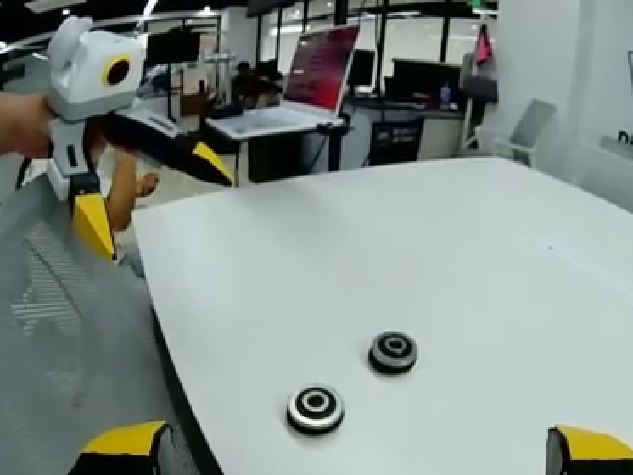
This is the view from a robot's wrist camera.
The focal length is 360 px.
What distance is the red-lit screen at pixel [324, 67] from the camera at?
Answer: About 81.8 centimetres
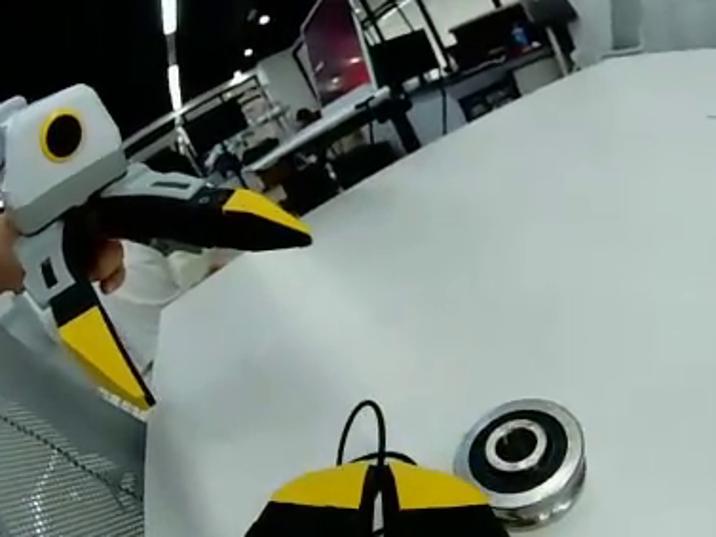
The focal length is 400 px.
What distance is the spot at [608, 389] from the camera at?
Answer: About 12.6 centimetres
